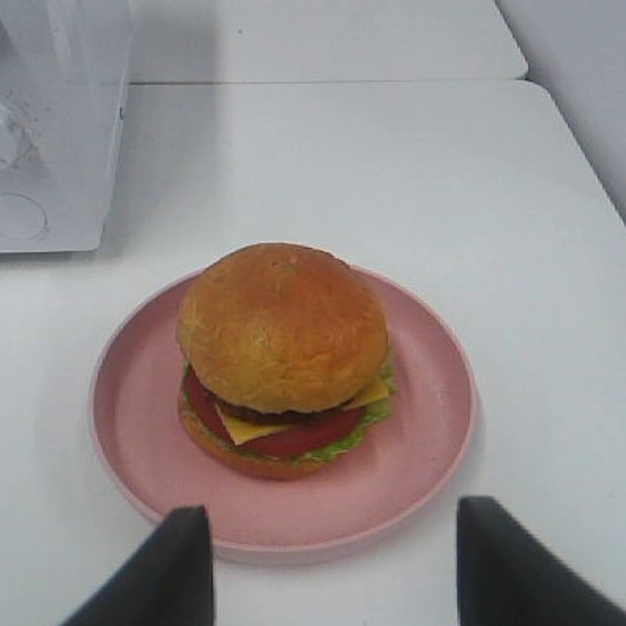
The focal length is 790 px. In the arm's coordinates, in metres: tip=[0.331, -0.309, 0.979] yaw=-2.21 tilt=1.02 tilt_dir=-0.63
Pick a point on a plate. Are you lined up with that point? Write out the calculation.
Plate: pixel (428, 434)
Going straight down, the gripper lands: below the image
Error right in the image ≈ 0.063 m
Error up in the image ≈ 0.183 m
Image right, in the arm's axes = (cos(yaw), sin(yaw)) = (cos(-2.21), sin(-2.21)) = (-0.597, -0.803)
Image up, in the arm's axes = (-sin(yaw), cos(yaw)) = (0.803, -0.597)
Move = error right × image right + error up × image up = 0.063 × (-0.597, -0.803) + 0.183 × (0.803, -0.597) = (0.109, -0.160) m
Goal = tip + move = (0.331, -0.309) + (0.109, -0.160) = (0.440, -0.469) m
Distance to move = √(0.109² + (-0.160)²) = 0.194 m
Lined up (within 0.02 m)? 0.194 ≥ 0.02, so no
